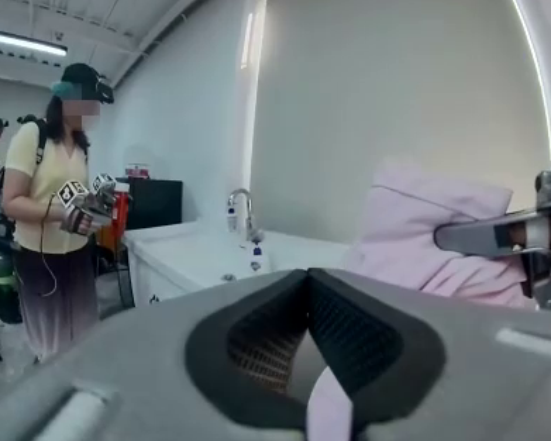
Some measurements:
Q1. What's the z-distance of pixel (x=171, y=89) from the camera? Tell me briefly.
A1. Estimated at 168.1 centimeters.

Q2. Compared with pixel (x=489, y=200), is pixel (x=367, y=107) farther from the camera?
A2. Yes.

Q3. Work out how far pixel (x=259, y=147) is from pixel (x=295, y=106). Tell me briefly.
A3. Close to 33.0 centimeters.

Q4. Any idea how far pixel (x=240, y=221) is from pixel (x=367, y=107)? Tell me briefly.
A4. Best guess: 84.7 centimeters.

Q5. Has pixel (x=240, y=221) got more than 70 centimeters of space between it and the camera?
A5. Yes.

Q6. Looking at this photo, would you say pixel (x=259, y=147) is nearer to the camera than pixel (x=343, y=235)?
A6. No.

Q7. What is the depth value of pixel (x=295, y=106)? Answer in a sentence.
A7. It's 103.8 centimeters away.

Q8. What's the length of the vector from pixel (x=343, y=235) to pixel (x=489, y=200)? Tell me briefly.
A8. Best guess: 85.0 centimeters.

